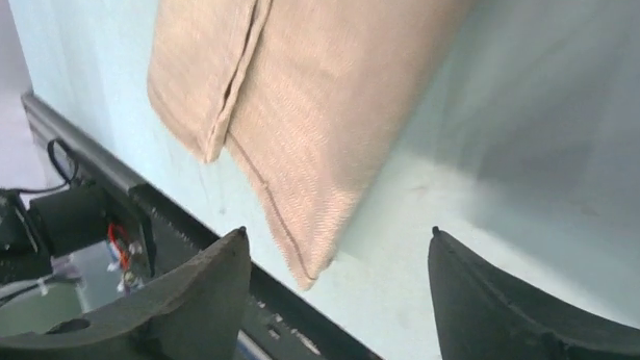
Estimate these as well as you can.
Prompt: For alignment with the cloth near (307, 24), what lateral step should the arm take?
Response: left by 1.2 centimetres

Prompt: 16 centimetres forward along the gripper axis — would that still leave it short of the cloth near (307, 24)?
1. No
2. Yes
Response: 1. No

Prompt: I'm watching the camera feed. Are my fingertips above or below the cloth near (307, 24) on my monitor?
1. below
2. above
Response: 1. below

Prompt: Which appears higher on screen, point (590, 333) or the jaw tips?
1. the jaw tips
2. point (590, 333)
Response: 1. the jaw tips

